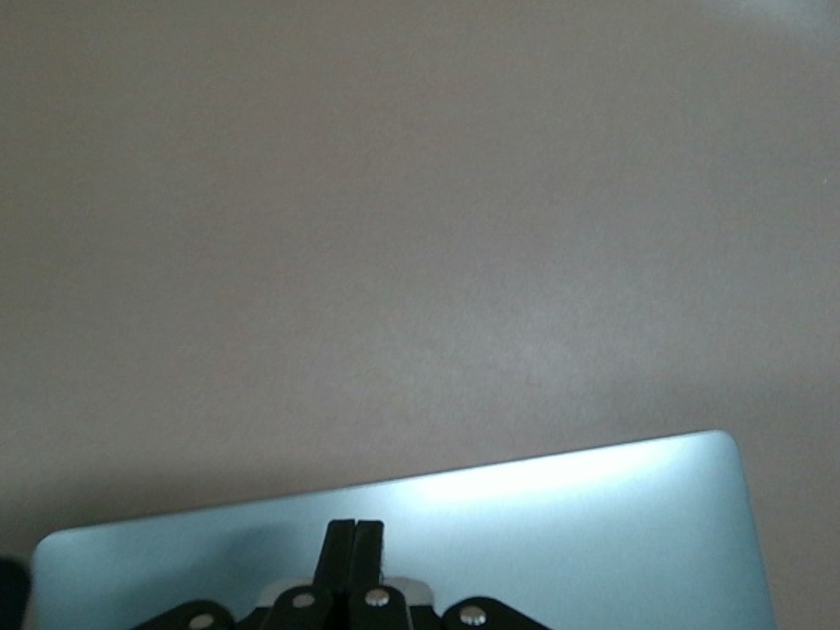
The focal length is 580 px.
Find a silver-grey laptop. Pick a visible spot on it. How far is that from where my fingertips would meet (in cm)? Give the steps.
Where the fingertips would meet: pixel (356, 555), depth ≈ 16.4 cm
Silver-grey laptop: pixel (624, 547), depth ≈ 25.3 cm
Forward = object depth - fingertip depth = 25.3 - 16.4 = 8.9 cm
Right of the fingertips ≈ 11.3 cm
Down from the fingertips ≈ 3.1 cm
Straight-line distance = √(forward² + right² + down²) = √(8.9² + 11.3² + 3.1²) = 14.7 cm
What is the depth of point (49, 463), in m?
0.238
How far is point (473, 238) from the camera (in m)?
0.274
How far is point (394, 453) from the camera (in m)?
0.254
